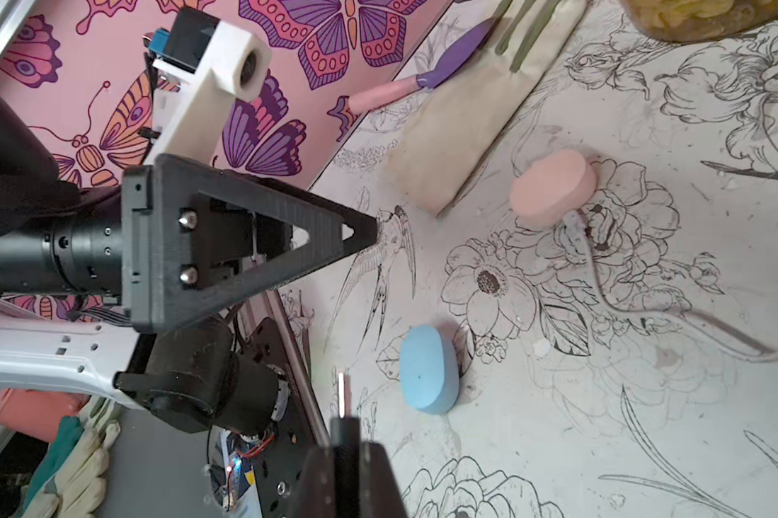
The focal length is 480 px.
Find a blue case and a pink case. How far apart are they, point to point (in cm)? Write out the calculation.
Blue case: pixel (435, 369), depth ≈ 34.0 cm
Pink case: pixel (553, 188), depth ≈ 34.1 cm
Difference across the image ≈ 14.6 cm
Depth difference = 34.1 - 34.0 = 0.1 cm
Distance = √(difference across the image² + depth difference²) = √(14.6² + 0.1²) = 14.6 cm
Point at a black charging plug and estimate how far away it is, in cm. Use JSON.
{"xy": [342, 422], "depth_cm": 9.4}
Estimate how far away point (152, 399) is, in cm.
37.5
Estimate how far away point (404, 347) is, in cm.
36.9
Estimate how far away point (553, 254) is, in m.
0.344
